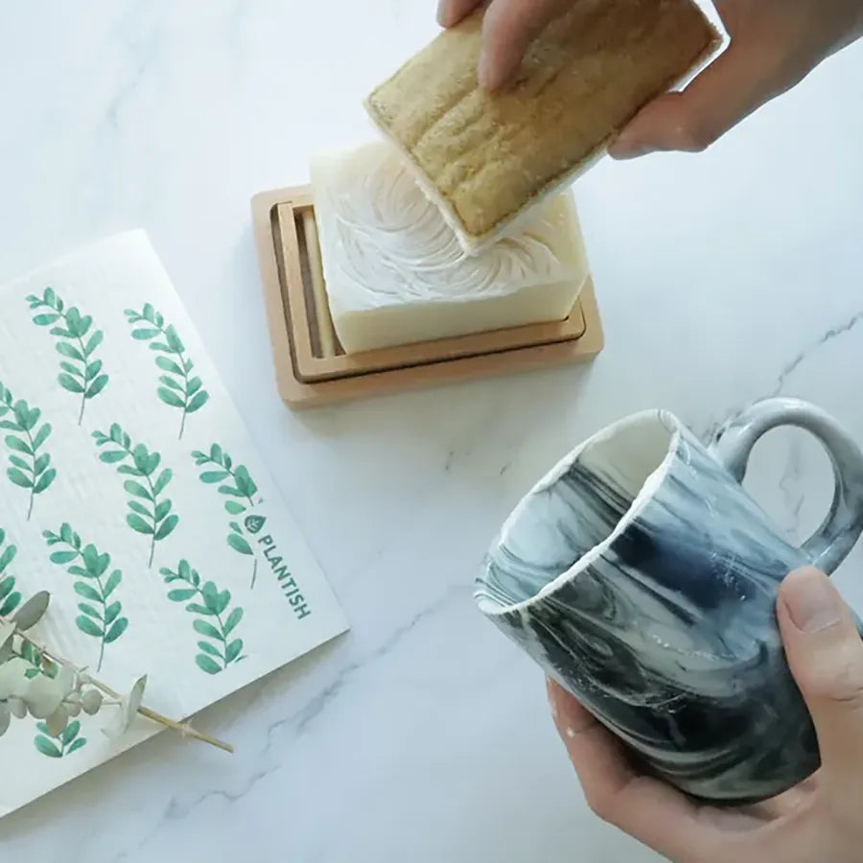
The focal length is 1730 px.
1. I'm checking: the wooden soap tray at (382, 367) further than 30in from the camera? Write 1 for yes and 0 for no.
0
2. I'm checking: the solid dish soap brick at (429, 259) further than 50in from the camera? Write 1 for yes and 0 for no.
0
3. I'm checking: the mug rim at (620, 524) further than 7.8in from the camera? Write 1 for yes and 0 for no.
1
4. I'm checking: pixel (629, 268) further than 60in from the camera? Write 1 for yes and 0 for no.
0
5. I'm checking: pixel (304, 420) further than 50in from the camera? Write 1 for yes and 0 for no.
0
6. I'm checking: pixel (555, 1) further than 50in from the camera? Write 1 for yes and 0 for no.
0
